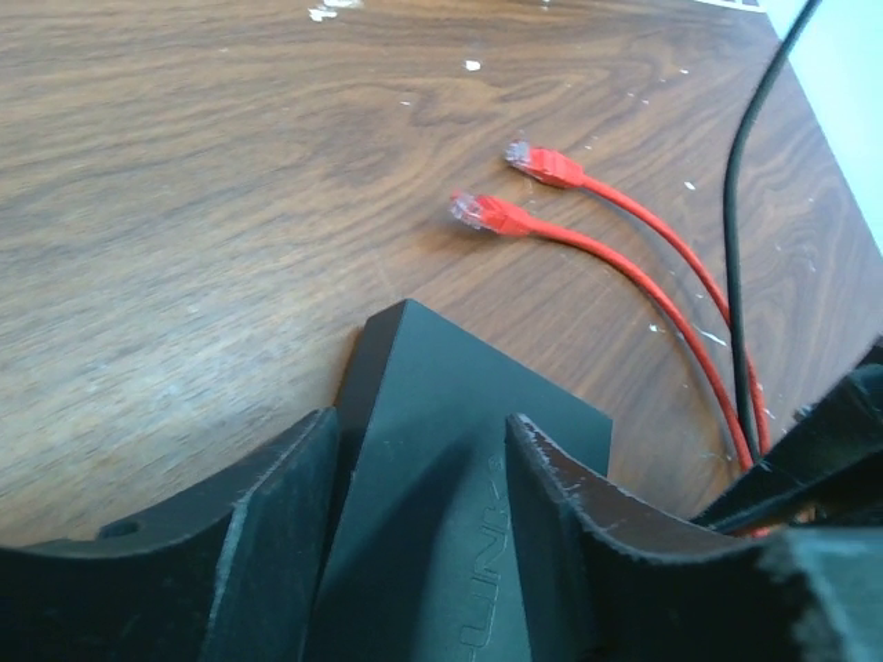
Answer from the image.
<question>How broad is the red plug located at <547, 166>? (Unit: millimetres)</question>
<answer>16</answer>
